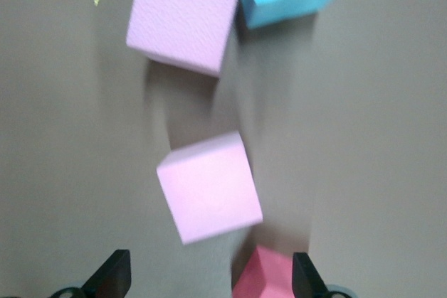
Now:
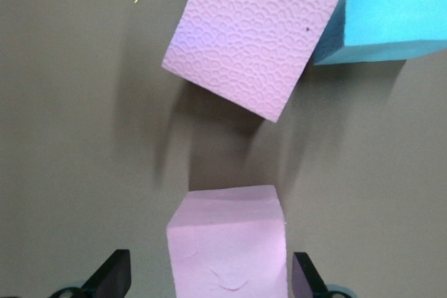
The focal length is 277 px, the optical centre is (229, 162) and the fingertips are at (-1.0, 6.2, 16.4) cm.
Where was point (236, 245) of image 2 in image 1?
[212, 173]
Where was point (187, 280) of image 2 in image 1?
[181, 208]
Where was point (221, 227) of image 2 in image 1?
[197, 159]
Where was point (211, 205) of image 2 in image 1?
[189, 150]
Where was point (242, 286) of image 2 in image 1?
[223, 206]
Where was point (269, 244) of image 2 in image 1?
[236, 167]
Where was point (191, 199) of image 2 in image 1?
[174, 152]
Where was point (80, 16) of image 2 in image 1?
[54, 23]
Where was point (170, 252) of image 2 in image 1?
[163, 188]
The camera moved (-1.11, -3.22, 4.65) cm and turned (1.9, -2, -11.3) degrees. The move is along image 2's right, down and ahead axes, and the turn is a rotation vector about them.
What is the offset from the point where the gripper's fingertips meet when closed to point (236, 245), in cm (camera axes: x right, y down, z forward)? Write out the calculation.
Same point in image 1: (212, 173)
Lens distortion: small
With the camera's turn undone = (212, 173) rotated by (-1.9, 2, 11.3) degrees = (219, 180)
Disparity in y = 180 - 245 = -65 px
Pixels from centre = 180 - 162 = 18 px
Depth = (focal length * move down - pixels from centre * move ahead) / disparity = (277 * (-3.22) - 18 * 4.65) / (-65) = (-891.94 - 83.7) / (-65) = -975.64 / (-65) = 15.0 cm
Right of the camera = (x - centre x) * depth / focal length = (236 - 229) * 15.0 / 277 = 0.4 cm
Down from the camera = (y - centre y) * depth / focal length = (245 - 162) * 15.0 / 277 = 4.5 cm
Offset = (right, down, depth) - fingertips = (0.4, 4.5, 15.0) - (-1.0, 6.2, 16.4) = (1.4, -1.7, -1.4) cm
Between the fingers? maybe
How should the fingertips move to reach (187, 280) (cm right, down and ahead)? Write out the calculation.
Same point in image 1: (181, 208)
Lens distortion: small
With the camera's turn undone = (181, 208) rotated by (-1.9, 2, 11.3) degrees = (182, 208)
Disparity in y = 208 - 280 = -72 px
Pixels from centre = 208 - 162 = 46 px
Depth = (focal length * move down - pixels from centre * move ahead) / disparity = (277 * (-3.22) - 46 * 4.65) / (-72) = (-891.94 - 213.9) / (-72) = -1105.84 / (-72) = 15.4 cm
Right of the camera = (x - centre x) * depth / focal length = (187 - 229) * 15.4 / 277 = -2.3 cm
Down from the camera = (y - centre y) * depth / focal length = (280 - 162) * 15.4 / 277 = 6.6 cm
Offset = (right, down, depth) - fingertips = (-2.3, 6.6, 15.4) - (-1.0, 6.2, 16.4) = (-1.3, 0.4, -1.0) cm
Between the fingers? yes
